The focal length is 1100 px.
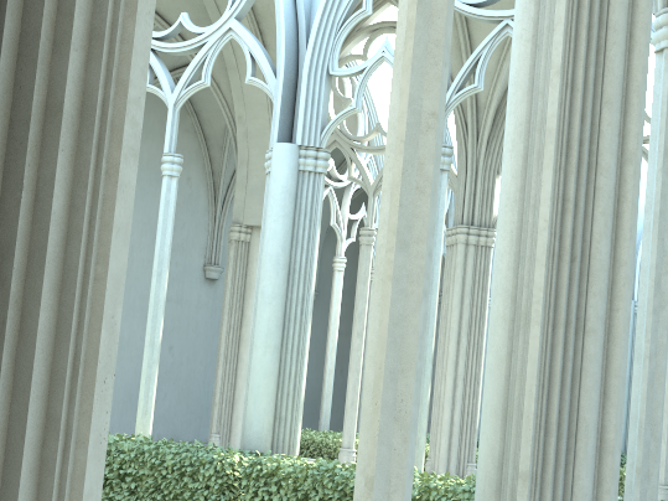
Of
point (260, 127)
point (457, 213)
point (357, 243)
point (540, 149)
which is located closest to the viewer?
point (540, 149)

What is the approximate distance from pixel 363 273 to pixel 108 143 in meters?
14.3

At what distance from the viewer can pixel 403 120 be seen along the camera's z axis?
3675 millimetres

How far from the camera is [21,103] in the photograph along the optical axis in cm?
197

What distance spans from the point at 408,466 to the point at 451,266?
12.0 meters

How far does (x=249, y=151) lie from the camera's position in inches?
683

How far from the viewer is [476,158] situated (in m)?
15.5

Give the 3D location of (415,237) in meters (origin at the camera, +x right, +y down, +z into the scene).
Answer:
(0.27, -0.04, 3.64)

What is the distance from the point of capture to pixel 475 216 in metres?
15.4

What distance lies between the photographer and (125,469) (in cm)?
1084

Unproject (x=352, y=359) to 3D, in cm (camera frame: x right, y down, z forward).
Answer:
(27, 160, 1609)

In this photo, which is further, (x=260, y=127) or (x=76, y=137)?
(x=260, y=127)

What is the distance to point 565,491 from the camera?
4.79 metres

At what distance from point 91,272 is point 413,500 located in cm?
755

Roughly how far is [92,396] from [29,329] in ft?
0.52

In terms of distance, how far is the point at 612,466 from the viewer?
483 cm

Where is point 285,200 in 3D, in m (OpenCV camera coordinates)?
(-0.49, -0.51, 11.27)

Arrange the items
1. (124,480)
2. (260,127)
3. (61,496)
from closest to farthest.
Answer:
1. (61,496)
2. (124,480)
3. (260,127)

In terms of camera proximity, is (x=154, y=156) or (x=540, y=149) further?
(x=154, y=156)

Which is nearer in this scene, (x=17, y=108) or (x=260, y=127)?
(x=17, y=108)

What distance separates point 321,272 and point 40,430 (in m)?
25.5

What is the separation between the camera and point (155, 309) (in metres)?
12.2

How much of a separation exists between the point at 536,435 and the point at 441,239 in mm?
5944
